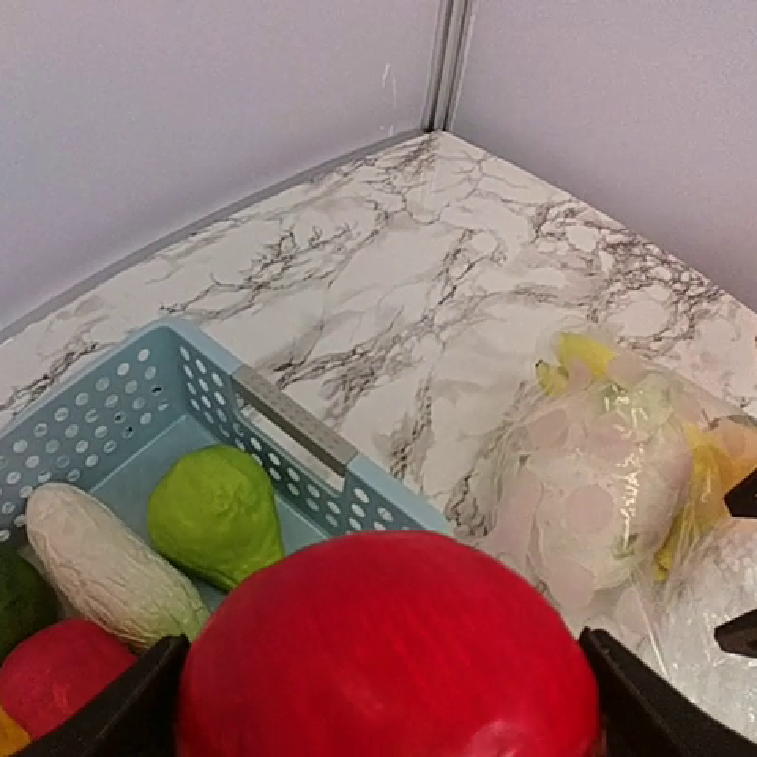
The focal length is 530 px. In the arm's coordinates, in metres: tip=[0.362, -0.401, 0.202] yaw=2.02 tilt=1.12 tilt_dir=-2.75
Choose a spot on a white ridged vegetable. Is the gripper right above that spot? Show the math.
White ridged vegetable: pixel (119, 584)
Going straight down, the gripper lands at: (384, 666)
Offset right in the image ≈ -0.115 m
Offset up in the image ≈ 0.054 m
Image right, in the arm's axes = (cos(yaw), sin(yaw)) = (cos(2.02), sin(2.02)) = (-0.434, 0.901)
Image up, in the arm's axes = (-sin(yaw), cos(yaw)) = (-0.901, -0.434)
Move = offset right × image right + offset up × image up = -0.115 × (-0.434, 0.901) + 0.054 × (-0.901, -0.434) = (0.001, -0.127) m
Goal = tip + move = (0.362, -0.401) + (0.001, -0.127) = (0.363, -0.528) m
Distance to move = √(0.001² + (-0.127)²) = 0.127 m
Lined up (within 0.02 m)? 0.127 ≥ 0.02, so no
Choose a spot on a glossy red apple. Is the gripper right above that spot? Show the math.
Glossy red apple: pixel (380, 645)
Going straight down, the gripper lands at: (384, 666)
Offset right in the image ≈ -0.004 m
Offset up in the image ≈ -0.004 m
Image right, in the arm's axes = (cos(yaw), sin(yaw)) = (cos(2.02), sin(2.02)) = (-0.434, 0.901)
Image up, in the arm's axes = (-sin(yaw), cos(yaw)) = (-0.901, -0.434)
Move = offset right × image right + offset up × image up = -0.004 × (-0.434, 0.901) + (-0.004) × (-0.901, -0.434) = (0.005, -0.002) m
Goal = tip + move = (0.362, -0.401) + (0.005, -0.002) = (0.367, -0.403) m
Distance to move = √(0.005² + (-0.002)²) = 0.005 m
Lined up (within 0.02 m)? 0.005 < 0.02, so yes
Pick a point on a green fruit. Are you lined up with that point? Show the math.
Green fruit: pixel (213, 516)
Going straight down, the gripper lands at: (384, 666)
Offset right in the image ≈ -0.070 m
Offset up in the image ≈ 0.092 m
Image right, in the arm's axes = (cos(yaw), sin(yaw)) = (cos(2.02), sin(2.02)) = (-0.434, 0.901)
Image up, in the arm's axes = (-sin(yaw), cos(yaw)) = (-0.901, -0.434)
Move = offset right × image right + offset up × image up = -0.070 × (-0.434, 0.901) + 0.092 × (-0.901, -0.434) = (-0.053, -0.103) m
Goal = tip + move = (0.362, -0.401) + (-0.053, -0.103) = (0.309, -0.504) m
Distance to move = √((-0.053)² + (-0.103)²) = 0.116 m
Lined up (within 0.02 m)? 0.116 ≥ 0.02, so no
